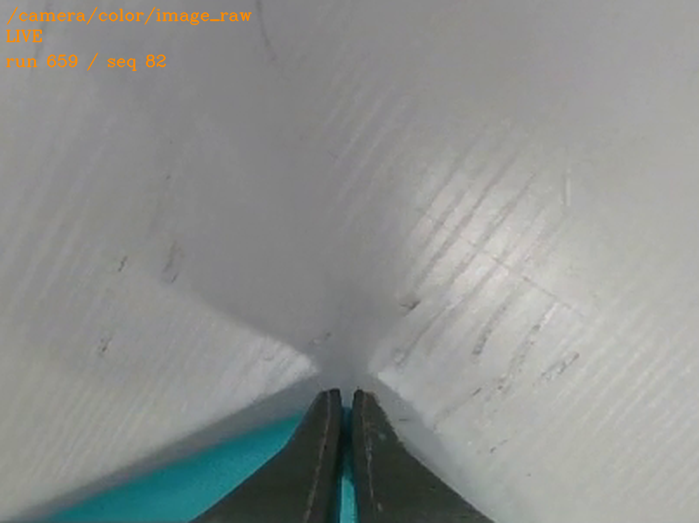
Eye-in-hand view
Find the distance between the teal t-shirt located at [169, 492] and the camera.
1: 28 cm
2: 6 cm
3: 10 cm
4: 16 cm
4
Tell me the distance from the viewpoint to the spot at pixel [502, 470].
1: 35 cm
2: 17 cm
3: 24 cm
2
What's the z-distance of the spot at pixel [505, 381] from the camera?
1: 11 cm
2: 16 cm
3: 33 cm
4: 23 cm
2
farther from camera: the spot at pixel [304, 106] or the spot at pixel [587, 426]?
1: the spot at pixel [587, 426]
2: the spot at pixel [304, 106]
1
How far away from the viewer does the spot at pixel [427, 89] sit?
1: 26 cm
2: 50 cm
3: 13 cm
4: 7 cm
3
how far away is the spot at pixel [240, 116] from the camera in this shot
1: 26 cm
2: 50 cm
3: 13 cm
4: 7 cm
3
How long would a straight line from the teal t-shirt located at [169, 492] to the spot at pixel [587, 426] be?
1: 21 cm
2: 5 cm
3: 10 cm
3
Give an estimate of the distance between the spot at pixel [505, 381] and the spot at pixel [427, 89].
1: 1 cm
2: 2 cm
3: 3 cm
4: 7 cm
4
